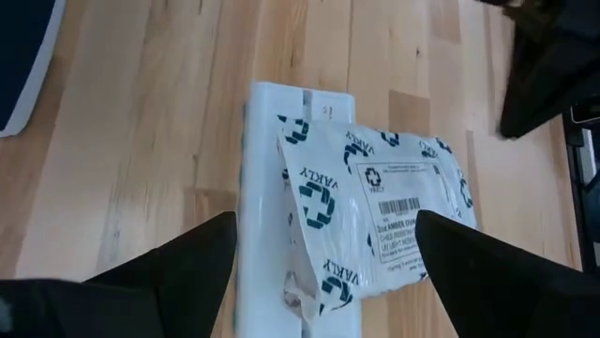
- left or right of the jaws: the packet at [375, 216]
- Right
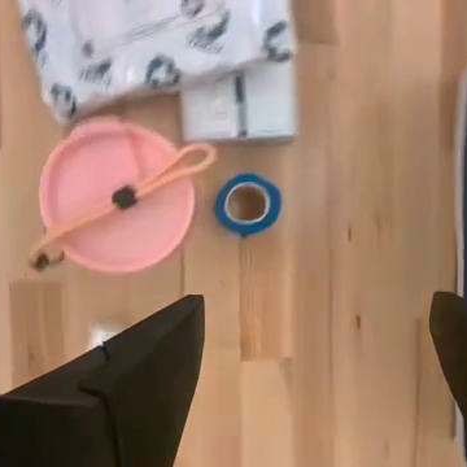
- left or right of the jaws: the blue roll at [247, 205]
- Left
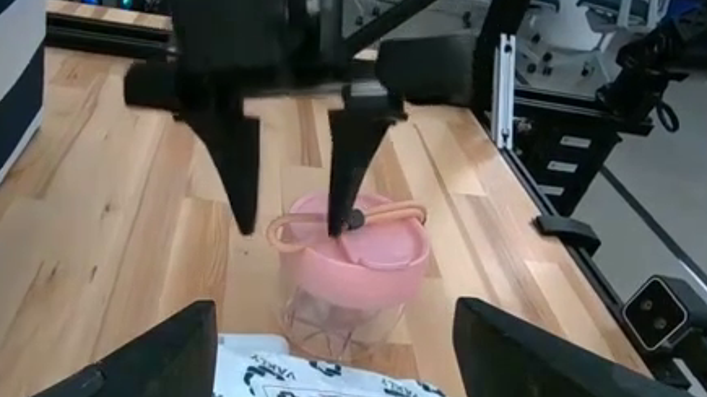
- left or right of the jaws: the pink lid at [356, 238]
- Right
